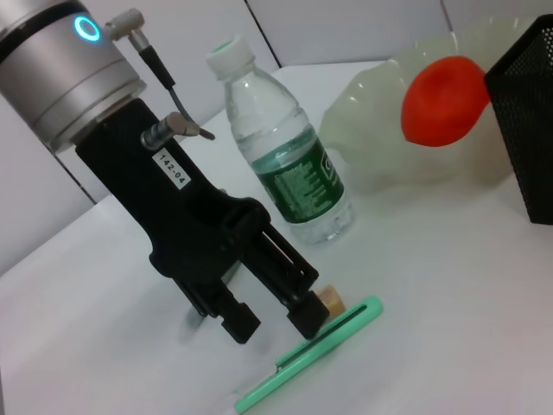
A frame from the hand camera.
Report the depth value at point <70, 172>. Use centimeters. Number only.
83.4

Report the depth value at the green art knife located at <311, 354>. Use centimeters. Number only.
34.2

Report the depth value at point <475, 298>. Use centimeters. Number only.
32.1

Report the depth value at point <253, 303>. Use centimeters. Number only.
42.8

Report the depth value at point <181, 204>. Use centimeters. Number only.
28.3

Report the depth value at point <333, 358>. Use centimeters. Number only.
33.9

